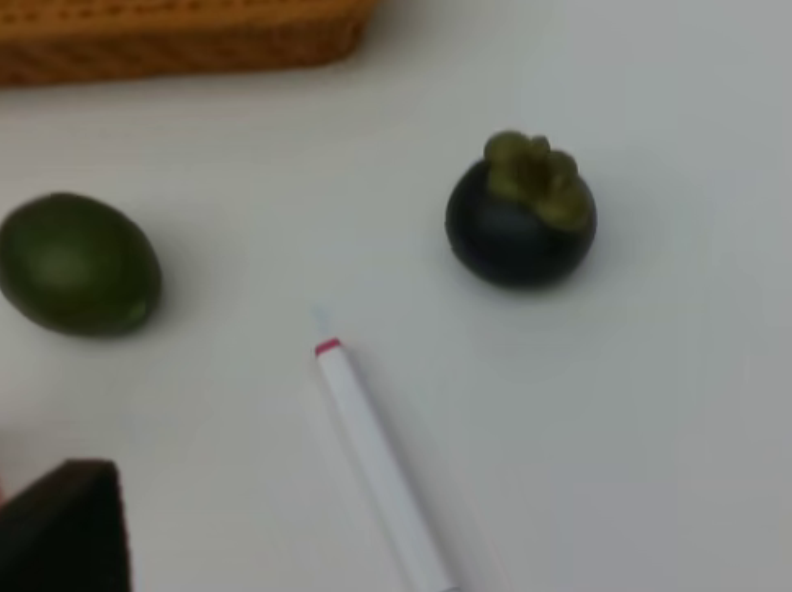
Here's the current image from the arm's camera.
Getting the TCP in line with the tan basket near 115,18 takes one hundred sixty millimetres left and two millimetres up.
With respect to the fingers, the mangosteen near 521,207 is located on the right.
In the gripper's forward direction, the gap from the tips to the lime near 74,265 measures two hundred fifty-four millimetres.
Compared with the jaws, the lime near 74,265 is off to the left.
